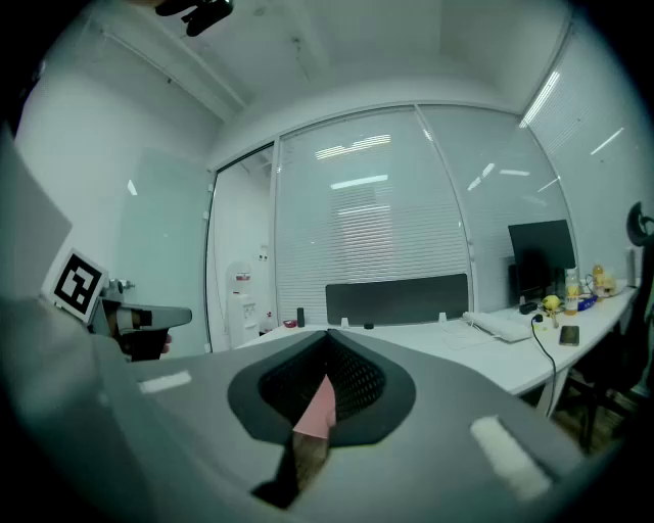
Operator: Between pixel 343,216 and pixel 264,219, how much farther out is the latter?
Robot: 166.4cm
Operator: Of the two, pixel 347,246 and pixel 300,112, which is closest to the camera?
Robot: pixel 347,246
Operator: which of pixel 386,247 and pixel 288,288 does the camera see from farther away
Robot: pixel 288,288
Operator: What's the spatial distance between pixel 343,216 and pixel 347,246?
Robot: 19.5cm
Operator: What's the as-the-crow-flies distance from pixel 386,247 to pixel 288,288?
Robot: 66.8cm
